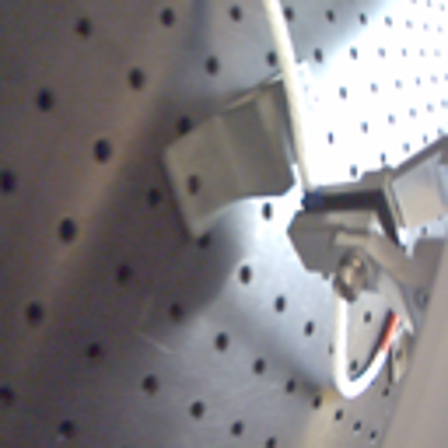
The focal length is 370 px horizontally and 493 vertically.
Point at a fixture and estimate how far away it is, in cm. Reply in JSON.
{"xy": [229, 148], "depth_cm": 14.9}
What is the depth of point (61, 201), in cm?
11.7
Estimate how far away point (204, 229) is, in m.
0.146
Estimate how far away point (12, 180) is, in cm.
11.5
